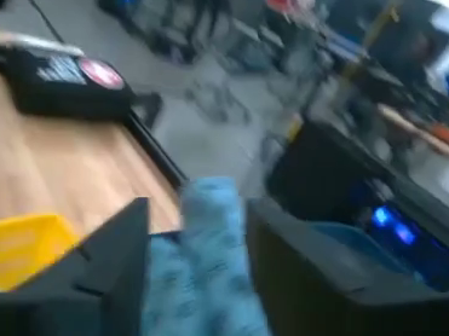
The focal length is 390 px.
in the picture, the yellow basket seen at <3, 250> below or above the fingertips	Below
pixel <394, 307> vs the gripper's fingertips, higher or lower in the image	Lower
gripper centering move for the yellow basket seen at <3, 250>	Left: 13.9 cm, down: 13.0 cm
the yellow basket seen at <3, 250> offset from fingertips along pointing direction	16.2 cm
